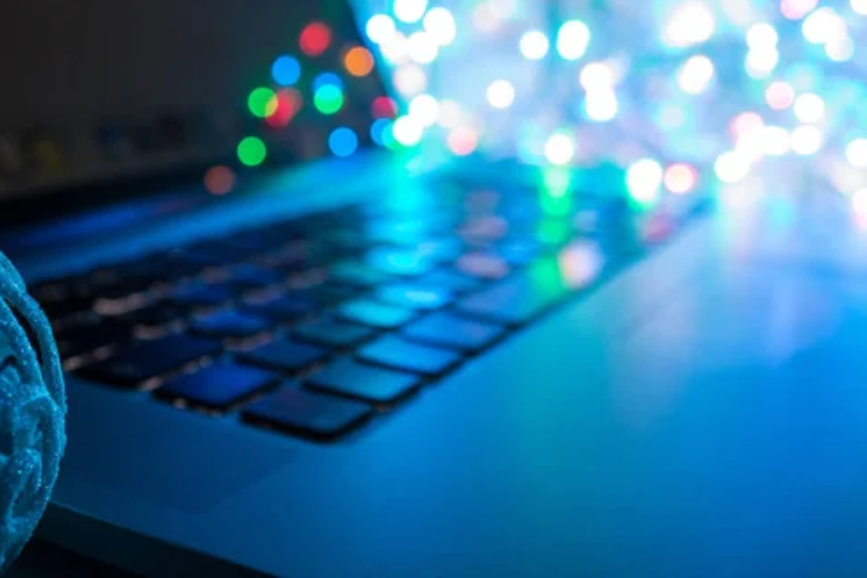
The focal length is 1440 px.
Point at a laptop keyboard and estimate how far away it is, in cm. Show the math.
Location: (340, 304)
Endpoints: (65, 363), (684, 218)
Apparent span = √((684 − 65)² + (363 − 218)²) = 636 px
Physical span ≈ 18.9 cm
Distance from the camera = focal length × physical span ÷ apparent span = 1440 × 18.9 ÷ 636 = 42.8 cm
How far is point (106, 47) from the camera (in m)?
0.55
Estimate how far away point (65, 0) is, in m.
0.53
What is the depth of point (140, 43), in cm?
57.0
